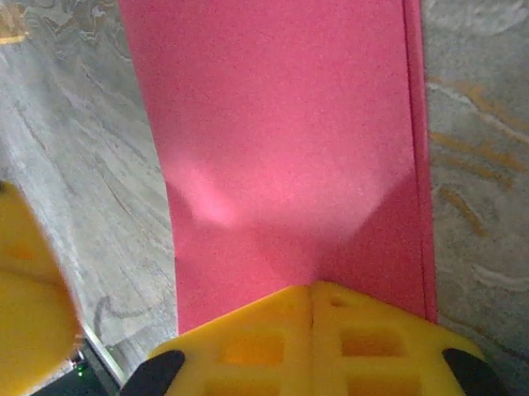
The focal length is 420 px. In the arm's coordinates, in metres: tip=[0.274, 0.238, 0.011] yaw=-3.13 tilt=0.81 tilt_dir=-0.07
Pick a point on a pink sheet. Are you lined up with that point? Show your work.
Pink sheet: at (269, 1)
Going straight down, the gripper lands at: (319, 300)
Error right in the picture: about -0.009 m
Error up in the picture: about 0.064 m
Picture right, in the arm's axes = (cos(yaw), sin(yaw)) = (cos(-3.13), sin(-3.13)) = (-1.000, -0.012)
Picture up, in the arm's axes = (-sin(yaw), cos(yaw)) = (0.012, -1.000)
Move = error right * picture right + error up * picture up = -0.009 * (-1.000, -0.012) + 0.064 * (0.012, -1.000) = (0.010, -0.064) m
Target = tip + move = (0.274, 0.238) + (0.010, -0.064) = (0.284, 0.174) m
Distance to move = sqrt(0.010^2 + (-0.064)^2) = 0.065 m
Lined up (within 0.02 m)? 0.065 >= 0.02, so no
